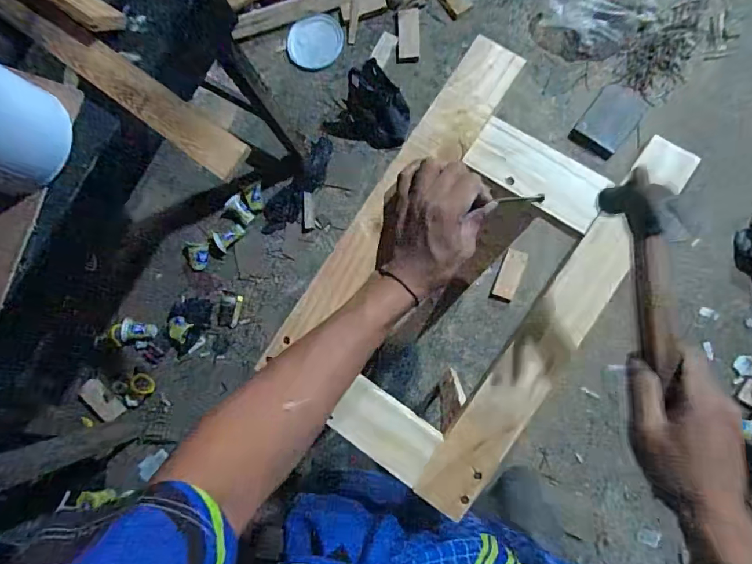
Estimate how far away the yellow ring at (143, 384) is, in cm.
149.6
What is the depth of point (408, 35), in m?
1.45
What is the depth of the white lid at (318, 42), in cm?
148.3
